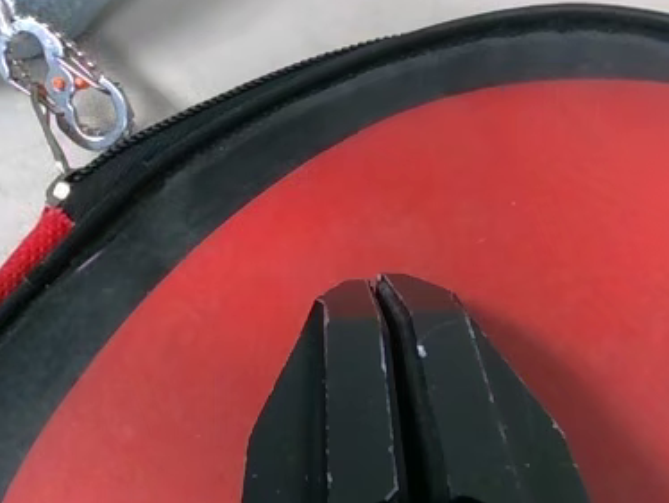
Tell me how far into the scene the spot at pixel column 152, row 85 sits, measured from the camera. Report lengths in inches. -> 6.1 in
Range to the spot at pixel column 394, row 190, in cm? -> 11.8 cm
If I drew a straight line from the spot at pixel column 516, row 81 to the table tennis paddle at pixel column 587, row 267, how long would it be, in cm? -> 3.8 cm
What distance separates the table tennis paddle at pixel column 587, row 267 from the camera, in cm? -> 11.1 cm
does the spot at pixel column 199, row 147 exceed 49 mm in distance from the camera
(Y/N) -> Y
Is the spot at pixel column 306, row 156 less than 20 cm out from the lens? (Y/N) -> Y
